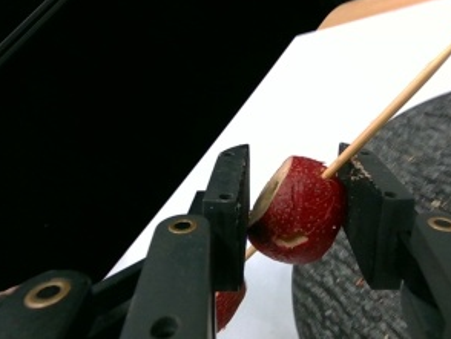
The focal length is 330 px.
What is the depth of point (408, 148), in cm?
23.0
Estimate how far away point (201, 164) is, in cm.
52.4
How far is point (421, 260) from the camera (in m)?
0.062
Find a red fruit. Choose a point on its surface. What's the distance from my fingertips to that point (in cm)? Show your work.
Where the fingertips would meet: at (297, 174), depth: about 11.2 cm
Red fruit: at (299, 206), depth: about 8.6 cm
Forward = object depth - fingertip depth = 8.6 - 11.2 = -2.6 cm
Right of the fingertips: about -0.1 cm
Down from the fingertips: about 0.7 cm
Straight-line distance = sqrt(forward^2 + right^2 + down^2) = sqrt((-2.6)^2 + (-0.1)^2 + 0.7^2) = 2.7 cm
